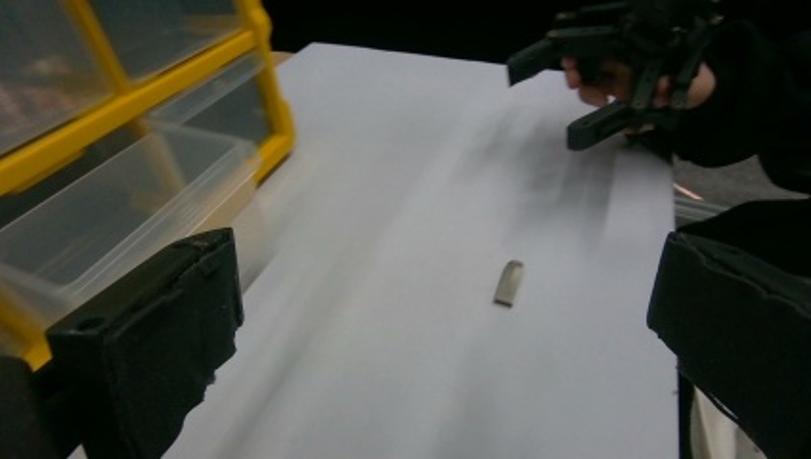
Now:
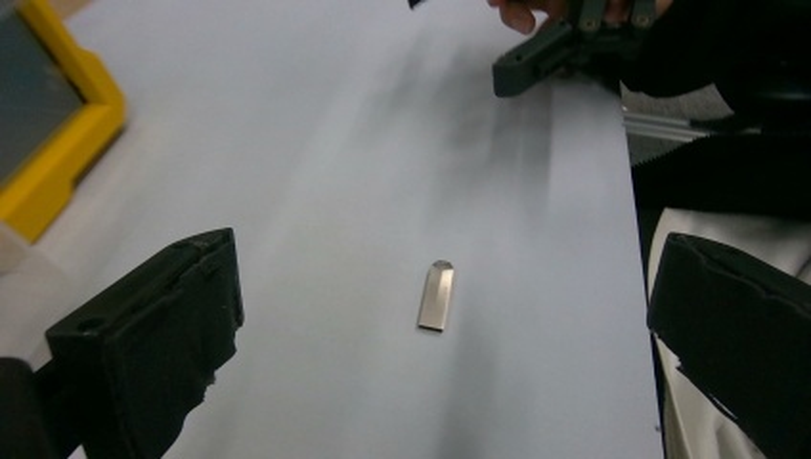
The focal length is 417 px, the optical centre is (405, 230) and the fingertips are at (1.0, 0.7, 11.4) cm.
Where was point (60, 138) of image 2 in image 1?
[254, 154]
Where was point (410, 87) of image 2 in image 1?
[499, 145]
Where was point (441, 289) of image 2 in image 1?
[513, 279]
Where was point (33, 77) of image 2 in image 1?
[245, 115]
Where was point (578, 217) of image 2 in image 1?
[627, 246]
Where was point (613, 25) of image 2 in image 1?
[657, 106]
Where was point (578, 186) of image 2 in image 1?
[630, 225]
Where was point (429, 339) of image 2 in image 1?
[501, 310]
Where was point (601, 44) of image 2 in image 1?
[647, 118]
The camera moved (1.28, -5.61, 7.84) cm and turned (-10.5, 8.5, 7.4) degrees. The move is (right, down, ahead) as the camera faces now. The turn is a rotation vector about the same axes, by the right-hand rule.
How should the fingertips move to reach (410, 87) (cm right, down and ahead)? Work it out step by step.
Same point in image 1: (499, 145)
Lens distortion: small
With the camera's turn undone = (499, 145) rotated by (10.5, -8.5, -7.4) degrees = (422, 56)
Disparity in y = 56 - 87 = -31 px
Pixels from centre = 56 - 230 = -174 px
Depth = (focal length * move down - pixels from centre * move ahead) / disparity = (417 * (-5.61) - (-174) * 7.84) / (-31) = (-2339.37 - (-1364.16)) / (-31) = -975.21 / (-31) = 31.5 cm
Right of the camera = (x - centre x) * depth / focal length = (410 - 405) * 31.5 / 417 = 0.4 cm
Down from the camera = (y - centre y) * depth / focal length = (87 - 230) * 31.5 / 417 = -10.8 cm
From the fingertips = (right, down, depth) - fingertips = (0.4, -10.8, 31.5) - (1.0, 0.7, 11.4) = (-0.6, -11.5, 20.1) cm
Is that point where the fingertips would close? no
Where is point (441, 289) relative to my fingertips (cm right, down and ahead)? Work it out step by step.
Same point in image 1: (513, 279)
Lens distortion: small
With the camera's turn undone = (513, 279) rotated by (10.5, -8.5, -7.4) degrees = (449, 192)
Disparity in y = 192 - 289 = -97 px
Pixels from centre = 192 - 230 = -38 px
Depth = (focal length * move down - pixels from centre * move ahead) / disparity = (417 * (-5.61) - (-38) * 7.84) / (-97) = (-2339.37 - (-297.92)) / (-97) = -2041.45 / (-97) = 21.0 cm
Right of the camera = (x - centre x) * depth / focal length = (441 - 405) * 21.0 / 417 = 1.8 cm
Down from the camera = (y - centre y) * depth / focal length = (289 - 230) * 21.0 / 417 = 3.0 cm
From the fingertips = (right, down, depth) - fingertips = (1.8, 3.0, 21.0) - (1.0, 0.7, 11.4) = (0.8, 2.3, 9.6) cm
Is that point where the fingertips would close? no
